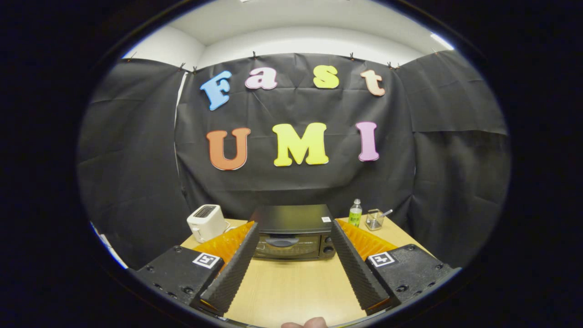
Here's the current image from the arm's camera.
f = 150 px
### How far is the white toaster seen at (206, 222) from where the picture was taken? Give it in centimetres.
The white toaster seen at (206, 222) sits about 49.5 centimetres away.

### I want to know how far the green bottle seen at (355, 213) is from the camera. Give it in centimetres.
Maybe 59.5 centimetres.

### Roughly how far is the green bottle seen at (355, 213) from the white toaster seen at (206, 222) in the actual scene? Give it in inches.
Straight line: 26.0 inches.

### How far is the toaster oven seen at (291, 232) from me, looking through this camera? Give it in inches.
About 16.6 inches from the camera.

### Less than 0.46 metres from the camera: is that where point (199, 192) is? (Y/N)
N

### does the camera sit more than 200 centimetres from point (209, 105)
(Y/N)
N

